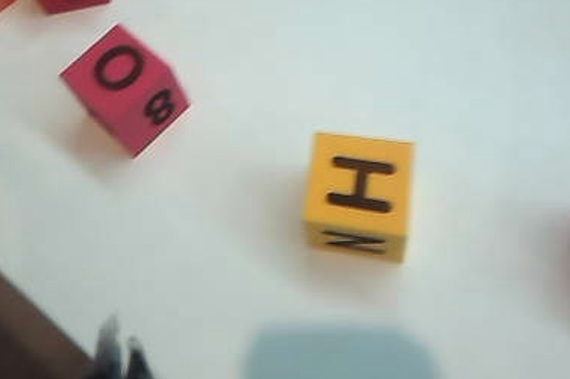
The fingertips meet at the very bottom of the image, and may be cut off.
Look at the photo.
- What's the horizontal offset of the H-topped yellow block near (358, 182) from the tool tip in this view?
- right by 8.9 cm
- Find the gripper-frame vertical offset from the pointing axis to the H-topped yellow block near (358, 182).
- down by 13.2 cm
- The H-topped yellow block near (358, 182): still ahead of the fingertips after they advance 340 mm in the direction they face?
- nope
